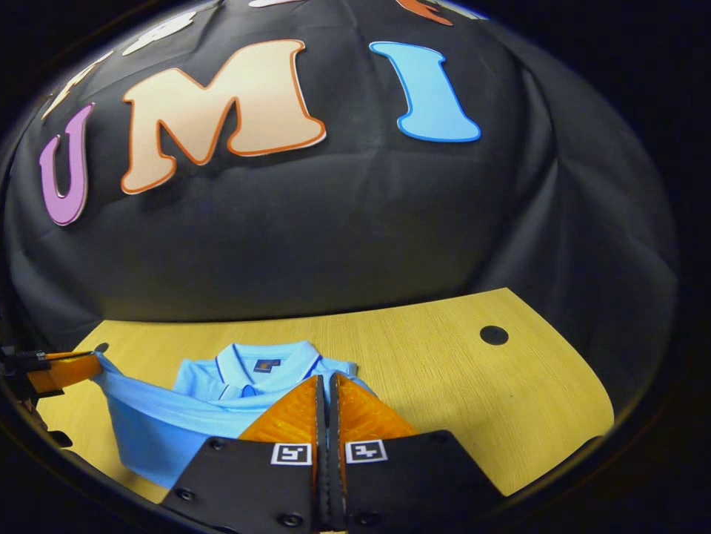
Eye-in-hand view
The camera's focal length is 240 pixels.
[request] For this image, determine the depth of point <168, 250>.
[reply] 312 millimetres
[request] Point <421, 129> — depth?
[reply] 323 millimetres
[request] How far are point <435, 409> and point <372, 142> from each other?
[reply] 430 millimetres
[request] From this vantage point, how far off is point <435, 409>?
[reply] 232 millimetres
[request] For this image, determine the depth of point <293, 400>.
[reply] 99 millimetres
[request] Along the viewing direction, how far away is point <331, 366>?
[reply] 312 millimetres
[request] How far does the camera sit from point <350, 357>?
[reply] 334 millimetres
